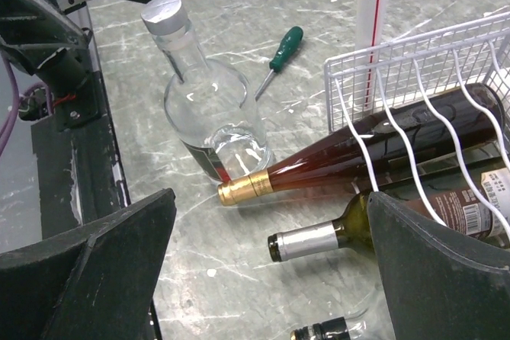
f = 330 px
(1) To keep the gold cap located at <250, 186> from colliding with the silver cap located at <165, 16>, which sideways direction in the image should it not be moved, left or right? Answer in JSON.
Solution: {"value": "left"}
(2) After a horizontal flip of this photo, the gripper would be on which side of the silver cap located at <165, 16>: left or right? Answer in JSON.
Solution: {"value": "left"}
(3) If an ultrasonic sensor beside the lens pinged both, which echo would return last: the silver cap located at <165, 16> or the gold cap located at <250, 186>? Answer in JSON.
Solution: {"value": "the gold cap"}
